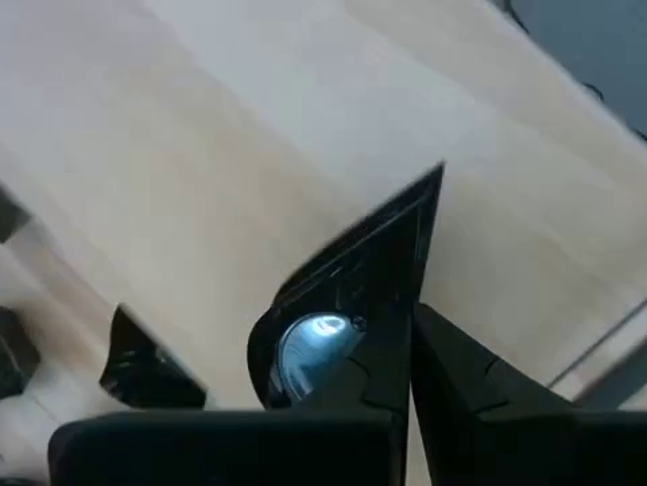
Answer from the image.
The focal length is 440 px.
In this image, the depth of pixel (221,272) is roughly 20 cm.
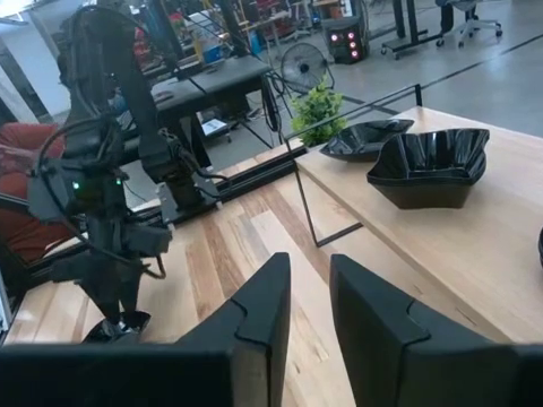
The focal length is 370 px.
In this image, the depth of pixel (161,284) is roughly 62 cm.
